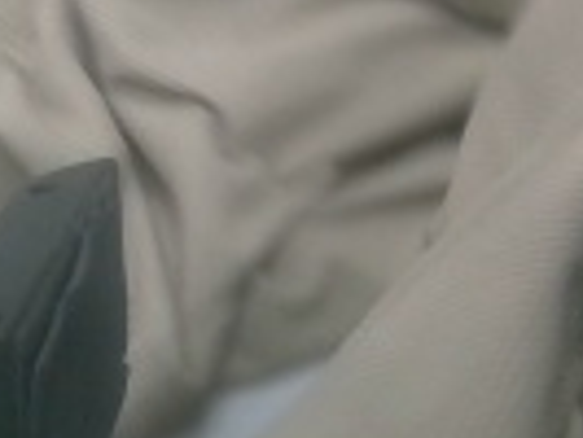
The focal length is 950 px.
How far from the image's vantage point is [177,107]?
16.9cm

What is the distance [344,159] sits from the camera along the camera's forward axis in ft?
0.571

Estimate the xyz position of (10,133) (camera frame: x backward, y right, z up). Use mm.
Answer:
(-160, -48, 15)

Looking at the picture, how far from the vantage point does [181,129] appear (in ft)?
0.546

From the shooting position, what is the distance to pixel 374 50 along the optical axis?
0.188m

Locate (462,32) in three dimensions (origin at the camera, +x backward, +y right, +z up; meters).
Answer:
(-0.196, 0.035, 0.039)

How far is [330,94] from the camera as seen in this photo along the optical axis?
0.180 m

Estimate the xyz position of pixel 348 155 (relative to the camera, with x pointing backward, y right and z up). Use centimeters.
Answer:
(-17.4, 1.0, 1.2)

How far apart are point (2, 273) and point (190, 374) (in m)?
0.074

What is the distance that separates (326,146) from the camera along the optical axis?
0.571ft

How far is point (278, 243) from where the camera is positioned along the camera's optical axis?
0.540ft

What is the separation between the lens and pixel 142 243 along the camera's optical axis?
15.8cm

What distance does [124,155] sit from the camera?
164 mm
